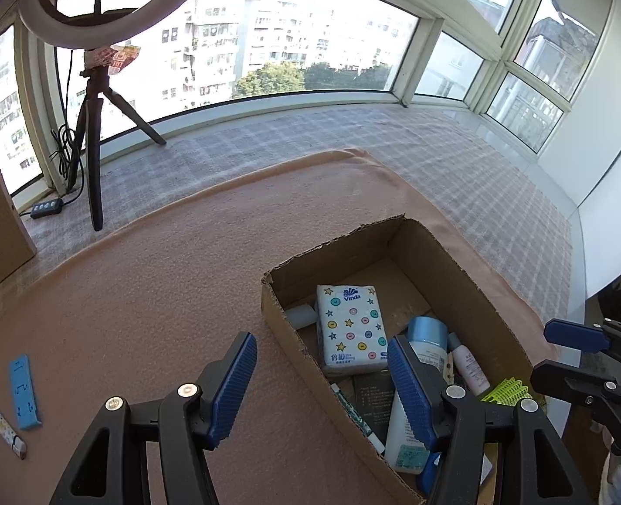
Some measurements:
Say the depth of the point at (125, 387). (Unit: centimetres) Its depth is about 16.7 centimetres.
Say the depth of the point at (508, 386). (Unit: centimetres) Its depth is about 17.9 centimetres.
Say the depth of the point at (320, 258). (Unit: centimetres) Its depth is about 22.2 centimetres.
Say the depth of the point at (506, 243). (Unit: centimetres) Its depth is about 39.5 centimetres.
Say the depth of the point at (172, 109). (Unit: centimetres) Its depth is about 39.2 centimetres.
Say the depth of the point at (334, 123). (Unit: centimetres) Its depth is about 51.9 centimetres.
